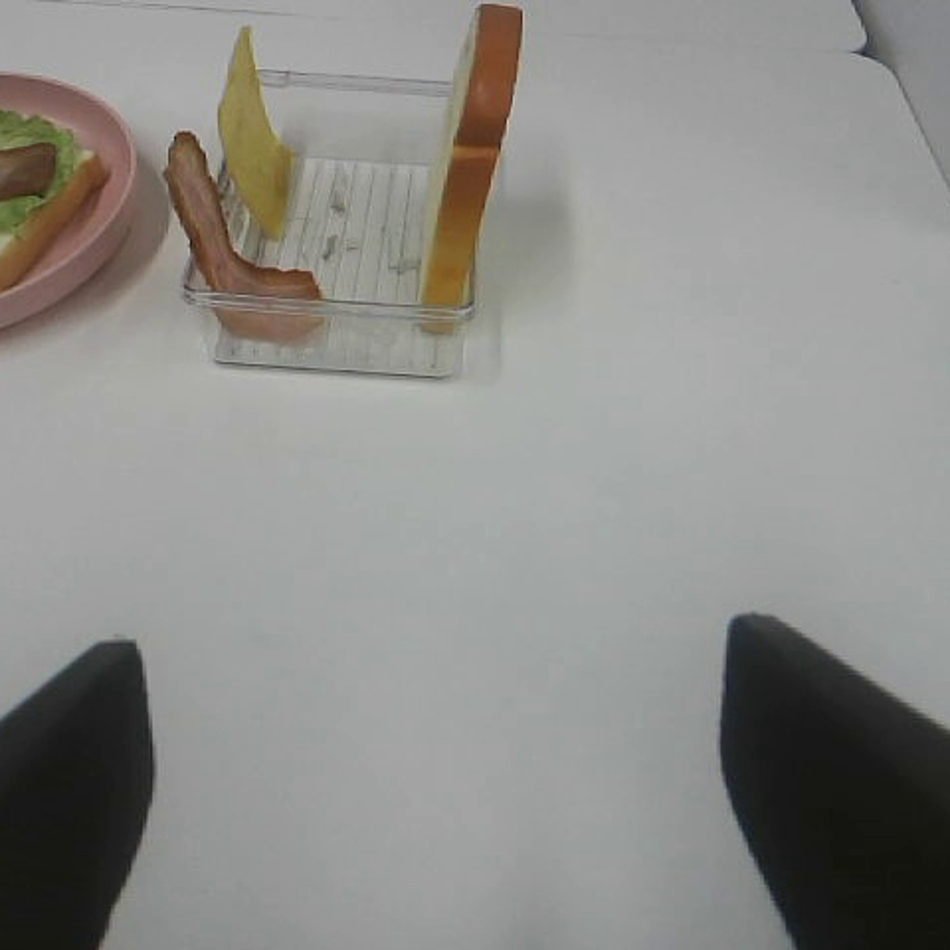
Query: From the tips of the fingers, how far forward along the approach axis is the pale top bread slice at column 464, row 169?
Result: 335 mm.
Query: the move, not forward, that aims the claw at the pale top bread slice at column 464, row 169?
Result: 25 mm right and 29 mm up in the gripper's frame.
